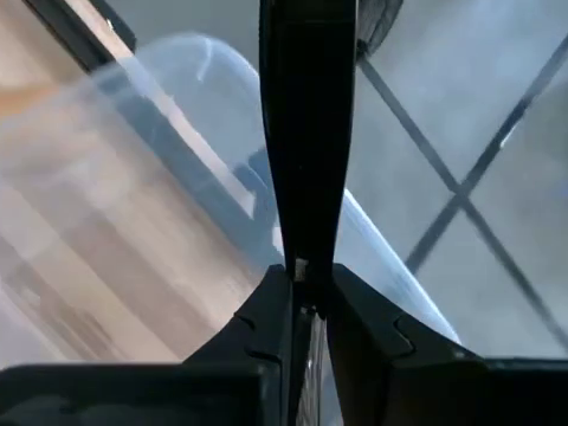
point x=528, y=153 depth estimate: 2.17 m
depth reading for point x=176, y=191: 0.32 m
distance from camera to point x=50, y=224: 0.27 m
